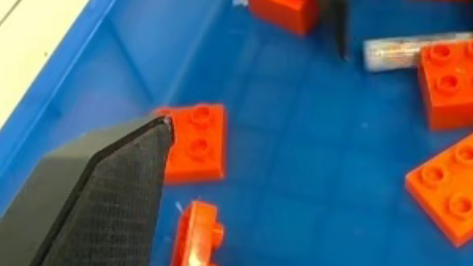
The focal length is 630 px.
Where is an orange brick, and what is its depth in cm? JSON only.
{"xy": [464, 83], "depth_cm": 23.6}
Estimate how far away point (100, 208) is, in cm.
7.2
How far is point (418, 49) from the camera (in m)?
0.253
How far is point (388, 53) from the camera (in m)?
0.255
